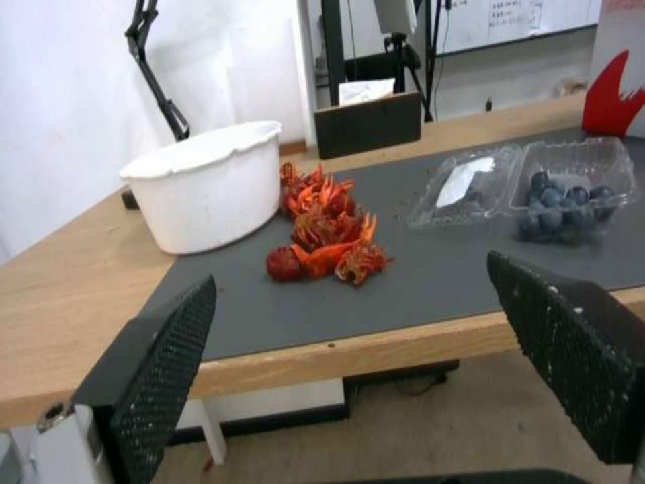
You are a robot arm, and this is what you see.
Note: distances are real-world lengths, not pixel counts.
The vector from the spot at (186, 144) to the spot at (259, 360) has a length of 397mm.
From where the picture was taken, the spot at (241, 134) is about 561mm away.
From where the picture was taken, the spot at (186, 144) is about 551mm away.
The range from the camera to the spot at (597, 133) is 535mm.
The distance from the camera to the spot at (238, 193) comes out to 410mm.
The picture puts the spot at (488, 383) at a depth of 1175mm.
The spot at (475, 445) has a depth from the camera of 1014mm.
